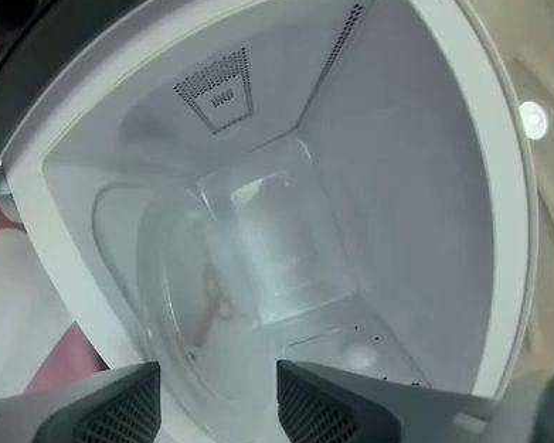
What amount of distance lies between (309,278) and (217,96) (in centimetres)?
29.4

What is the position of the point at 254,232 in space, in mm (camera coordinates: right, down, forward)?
(-36, 18, 349)

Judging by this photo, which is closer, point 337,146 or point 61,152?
point 61,152

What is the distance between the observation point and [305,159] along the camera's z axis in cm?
33.2

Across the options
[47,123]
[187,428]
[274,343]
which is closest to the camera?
[47,123]

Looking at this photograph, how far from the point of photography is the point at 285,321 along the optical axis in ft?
1.131

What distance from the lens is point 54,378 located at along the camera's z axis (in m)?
0.051

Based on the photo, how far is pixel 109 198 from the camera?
0.348 ft

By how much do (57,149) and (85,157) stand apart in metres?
0.019

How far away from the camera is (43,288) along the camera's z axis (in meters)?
0.070

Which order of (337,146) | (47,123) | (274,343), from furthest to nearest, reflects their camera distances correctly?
(274,343) → (337,146) → (47,123)

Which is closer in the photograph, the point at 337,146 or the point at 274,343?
the point at 337,146

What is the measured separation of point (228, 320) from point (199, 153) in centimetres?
20.7

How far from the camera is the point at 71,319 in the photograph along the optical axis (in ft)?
0.259

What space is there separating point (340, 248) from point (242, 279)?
16.5cm

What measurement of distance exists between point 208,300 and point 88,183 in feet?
0.490

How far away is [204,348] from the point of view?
0.144m

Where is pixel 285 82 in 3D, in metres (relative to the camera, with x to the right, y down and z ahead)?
(0.012, -0.121, 0.180)

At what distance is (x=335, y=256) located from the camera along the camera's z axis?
0.349 meters

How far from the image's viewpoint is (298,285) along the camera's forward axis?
14.15 inches

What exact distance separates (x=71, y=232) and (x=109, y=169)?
0.060m

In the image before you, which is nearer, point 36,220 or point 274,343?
point 36,220

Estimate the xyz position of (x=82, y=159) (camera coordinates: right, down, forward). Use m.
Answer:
(-0.096, -0.038, 0.083)
